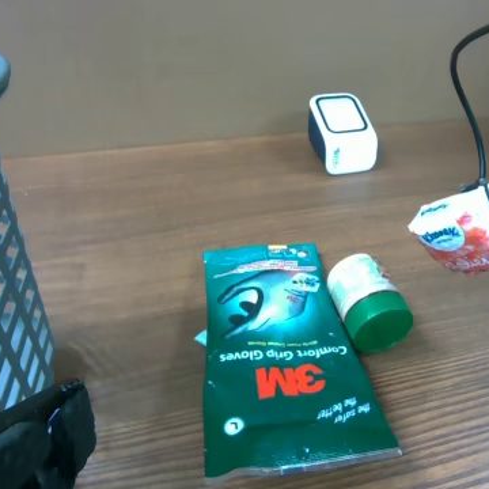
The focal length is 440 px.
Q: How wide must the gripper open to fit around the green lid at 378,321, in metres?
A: 0.062 m.
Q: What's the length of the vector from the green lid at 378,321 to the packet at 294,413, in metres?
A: 0.127 m.
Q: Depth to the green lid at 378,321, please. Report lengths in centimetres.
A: 42.1 cm.
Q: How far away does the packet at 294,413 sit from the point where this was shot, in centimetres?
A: 34.0 cm.
